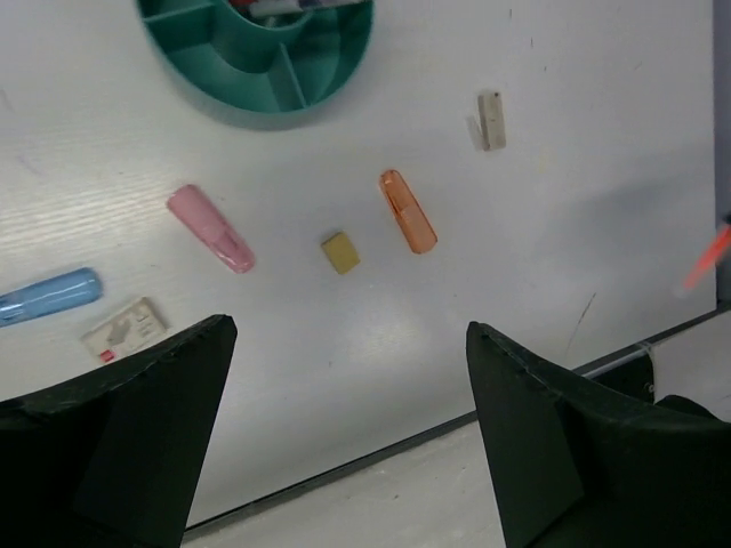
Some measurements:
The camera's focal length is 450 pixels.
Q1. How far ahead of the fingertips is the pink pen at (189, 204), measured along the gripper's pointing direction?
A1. 18.8cm

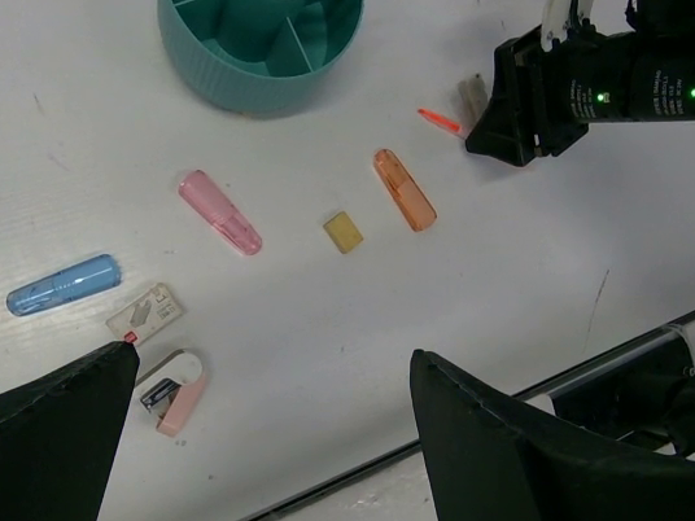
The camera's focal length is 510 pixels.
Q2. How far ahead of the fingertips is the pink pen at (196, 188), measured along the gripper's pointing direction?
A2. 25.7cm

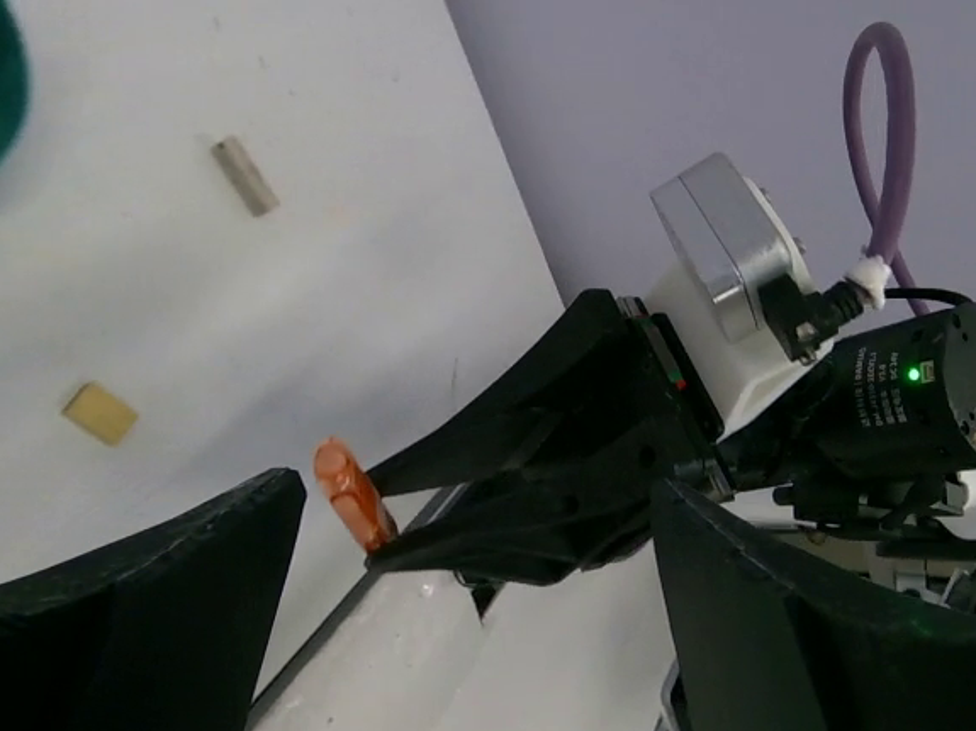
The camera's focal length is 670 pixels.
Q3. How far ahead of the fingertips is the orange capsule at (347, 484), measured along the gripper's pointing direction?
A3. 3.6cm

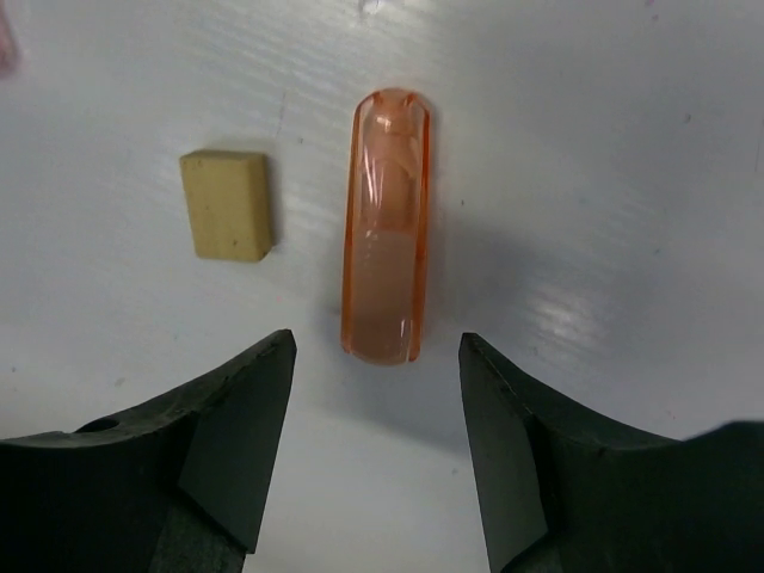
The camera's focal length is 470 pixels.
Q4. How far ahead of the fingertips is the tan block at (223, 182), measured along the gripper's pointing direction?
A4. 2.9cm

